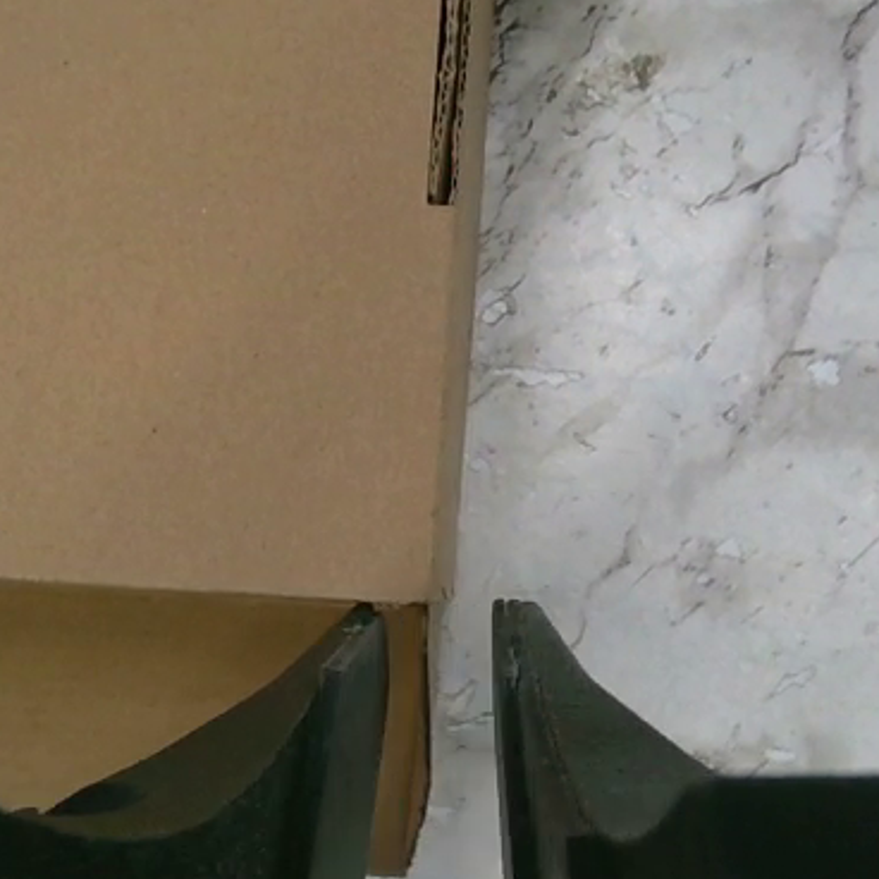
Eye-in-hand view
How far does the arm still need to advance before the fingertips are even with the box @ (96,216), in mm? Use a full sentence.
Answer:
Projected onto the approach axis, the distance from the fingertips to the box @ (96,216) comes to 44 mm.
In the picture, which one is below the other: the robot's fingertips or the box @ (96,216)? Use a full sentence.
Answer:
In the picture, the robot's fingertips are below the box @ (96,216).
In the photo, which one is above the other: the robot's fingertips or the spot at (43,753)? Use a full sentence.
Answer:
The robot's fingertips appear above the spot at (43,753) in the photo.
